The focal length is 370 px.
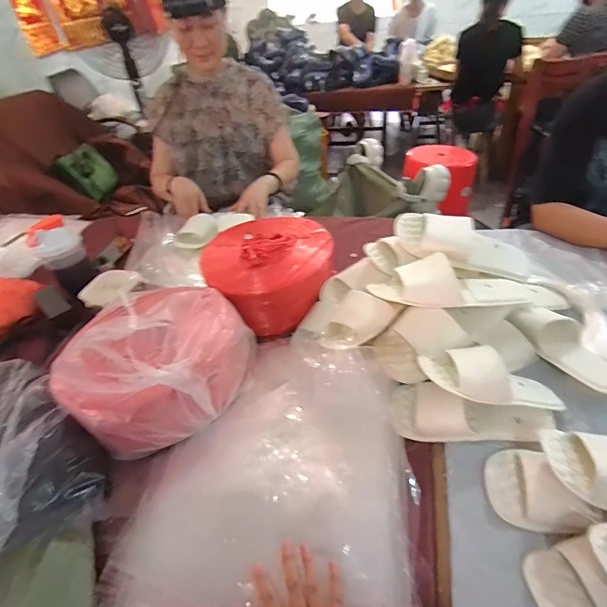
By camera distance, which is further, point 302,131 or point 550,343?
point 302,131

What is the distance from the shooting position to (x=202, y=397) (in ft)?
1.74

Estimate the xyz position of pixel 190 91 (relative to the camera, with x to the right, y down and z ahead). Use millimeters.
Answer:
(-328, -616, 1080)

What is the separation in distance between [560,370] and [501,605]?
34.7 centimetres

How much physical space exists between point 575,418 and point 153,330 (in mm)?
626

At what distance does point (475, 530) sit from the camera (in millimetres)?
470

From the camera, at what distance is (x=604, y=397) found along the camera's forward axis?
55.6cm

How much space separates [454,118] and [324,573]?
2.10 m

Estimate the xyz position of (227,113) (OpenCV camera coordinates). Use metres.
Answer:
(-0.226, -0.568, 1.110)

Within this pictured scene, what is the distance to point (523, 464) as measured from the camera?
1.614 ft

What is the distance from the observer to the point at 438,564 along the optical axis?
1.477 ft

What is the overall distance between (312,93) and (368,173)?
117.6 centimetres

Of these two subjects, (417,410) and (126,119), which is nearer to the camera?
(417,410)

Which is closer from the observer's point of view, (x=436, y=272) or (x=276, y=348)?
(x=436, y=272)

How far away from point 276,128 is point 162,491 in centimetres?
103.7

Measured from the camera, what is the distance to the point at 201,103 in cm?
109.9

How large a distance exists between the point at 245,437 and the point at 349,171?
3.658 ft

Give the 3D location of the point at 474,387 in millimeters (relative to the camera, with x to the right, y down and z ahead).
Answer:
(237, 117, 514)

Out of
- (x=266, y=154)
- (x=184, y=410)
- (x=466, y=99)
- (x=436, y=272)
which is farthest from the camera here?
(x=466, y=99)

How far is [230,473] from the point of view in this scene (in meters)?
0.52

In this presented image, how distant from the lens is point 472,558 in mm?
453

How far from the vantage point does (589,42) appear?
1730mm

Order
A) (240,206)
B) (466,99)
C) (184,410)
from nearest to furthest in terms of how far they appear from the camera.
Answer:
(184,410) → (240,206) → (466,99)
